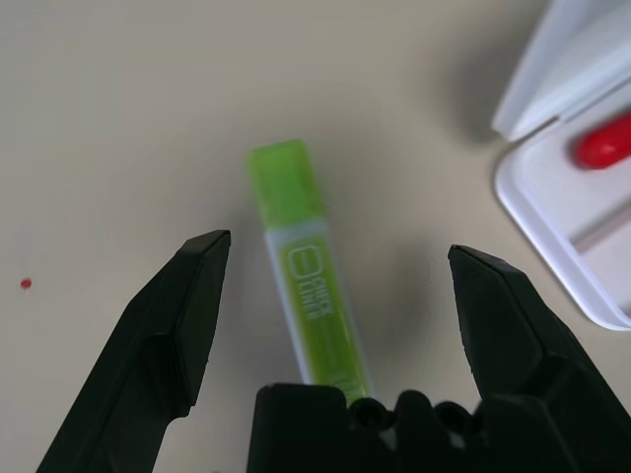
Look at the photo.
What's the distance to pixel (44, 379) from the camera position?
A: 6.4 centimeters
B: 4.2 centimeters
C: 9.9 centimeters
D: 15.3 centimeters
-> D
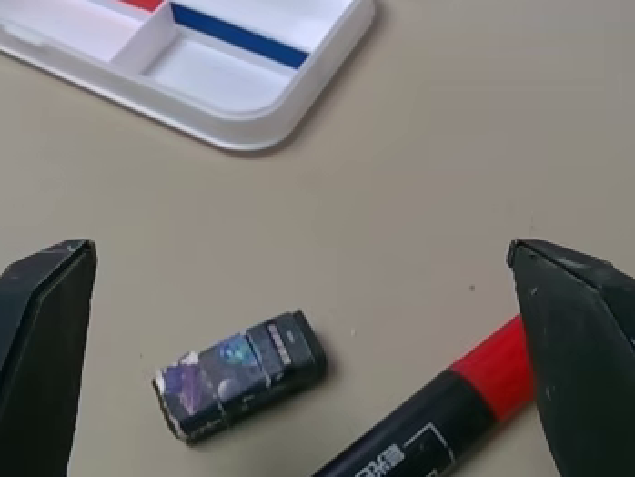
What's the distance to pixel (594, 366) from the camera position?
A: 9.7 centimeters
B: 16.9 centimeters
-> A
